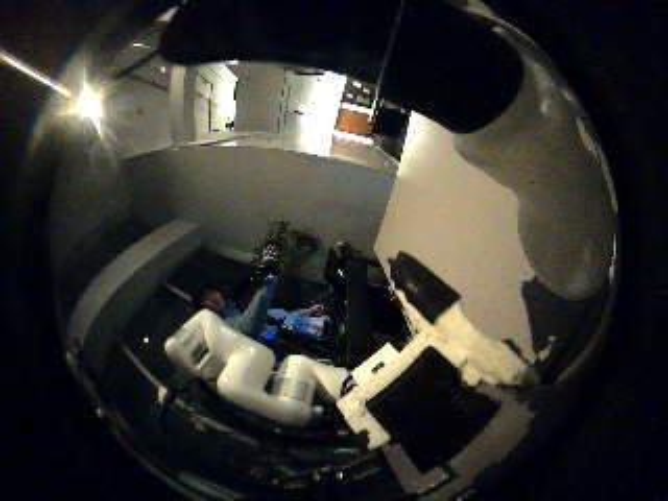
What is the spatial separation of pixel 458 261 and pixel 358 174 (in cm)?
167.2

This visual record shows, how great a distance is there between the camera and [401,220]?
0.581m

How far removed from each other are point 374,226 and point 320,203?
761 millimetres

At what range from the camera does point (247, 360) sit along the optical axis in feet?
0.849

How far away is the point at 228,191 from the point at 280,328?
81.15 inches

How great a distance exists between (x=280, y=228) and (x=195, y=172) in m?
1.661

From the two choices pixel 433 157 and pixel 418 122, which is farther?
pixel 418 122

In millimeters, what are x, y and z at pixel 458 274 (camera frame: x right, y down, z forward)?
(231, 51, 239)

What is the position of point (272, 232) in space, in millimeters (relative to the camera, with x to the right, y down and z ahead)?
(-840, -194, 2129)

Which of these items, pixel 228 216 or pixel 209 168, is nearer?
pixel 209 168

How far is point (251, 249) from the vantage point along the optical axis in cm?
247.6

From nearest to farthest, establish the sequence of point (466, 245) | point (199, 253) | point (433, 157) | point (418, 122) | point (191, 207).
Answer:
1. point (466, 245)
2. point (433, 157)
3. point (418, 122)
4. point (191, 207)
5. point (199, 253)

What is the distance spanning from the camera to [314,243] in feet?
7.404

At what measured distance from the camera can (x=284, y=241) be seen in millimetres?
2182

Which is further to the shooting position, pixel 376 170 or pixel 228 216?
pixel 228 216

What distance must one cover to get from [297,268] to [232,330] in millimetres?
2287

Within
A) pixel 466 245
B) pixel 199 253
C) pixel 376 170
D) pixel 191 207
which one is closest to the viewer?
pixel 466 245

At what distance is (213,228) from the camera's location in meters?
2.310

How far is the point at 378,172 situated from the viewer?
1.644 m

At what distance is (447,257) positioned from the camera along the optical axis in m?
0.281

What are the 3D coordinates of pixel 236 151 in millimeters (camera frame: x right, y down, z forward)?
(-1205, -1204, 1608)

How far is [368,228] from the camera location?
2050mm

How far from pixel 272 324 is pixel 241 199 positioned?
1.883 meters
